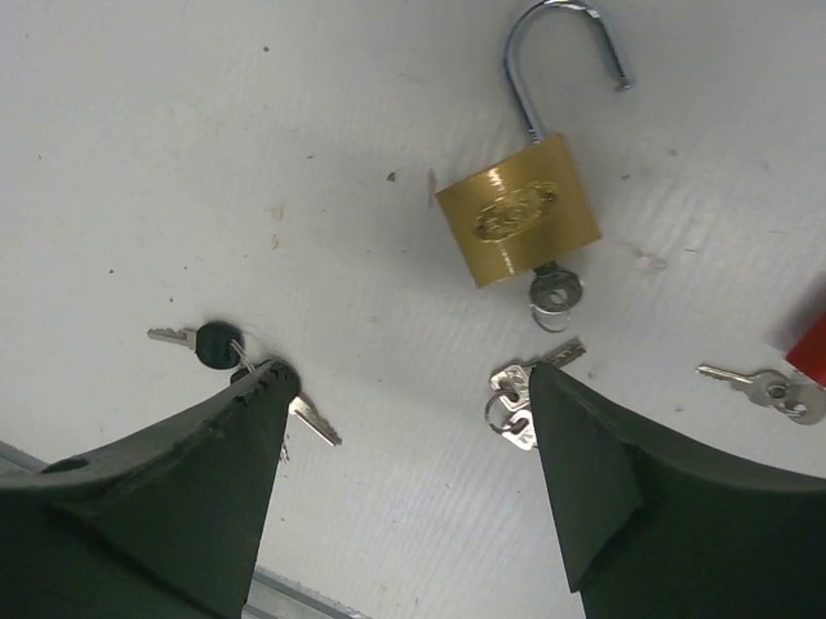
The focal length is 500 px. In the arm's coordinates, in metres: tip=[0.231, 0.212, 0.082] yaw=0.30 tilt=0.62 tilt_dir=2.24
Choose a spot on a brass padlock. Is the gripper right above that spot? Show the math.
Brass padlock: at (520, 213)
Going straight down, the gripper lands at: (450, 310)
Error right in the image: about 0.027 m
Error up in the image: about 0.042 m
Image right, in the arm's axes = (cos(yaw), sin(yaw)) = (cos(0.30), sin(0.30)) = (0.955, 0.296)
Image up, in the arm's axes = (-sin(yaw), cos(yaw)) = (-0.296, 0.955)
Move = error right * image right + error up * image up = 0.027 * (0.955, 0.296) + 0.042 * (-0.296, 0.955) = (0.013, 0.048) m
New position = tip + move = (0.231, 0.212) + (0.013, 0.048) = (0.244, 0.260) m
Length of the move = sqrt(0.013^2 + 0.048^2) = 0.050 m
Lined up (within 0.02 m)? 0.050 >= 0.02, so no
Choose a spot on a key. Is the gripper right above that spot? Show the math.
Key: at (211, 342)
Going straight down, the gripper lands at: (450, 310)
Error right in the image: about -0.113 m
Error up in the image: about -0.023 m
Image right, in the arm's axes = (cos(yaw), sin(yaw)) = (cos(0.30), sin(0.30)) = (0.955, 0.296)
Image up, in the arm's axes = (-sin(yaw), cos(yaw)) = (-0.296, 0.955)
Move = error right * image right + error up * image up = -0.113 * (0.955, 0.296) + (-0.023) * (-0.296, 0.955) = (-0.101, -0.055) m
New position = tip + move = (0.231, 0.212) + (-0.101, -0.055) = (0.130, 0.157) m
Length of the move = sqrt((-0.101)^2 + (-0.055)^2) = 0.115 m
Lined up (within 0.02 m)? 0.115 >= 0.02, so no
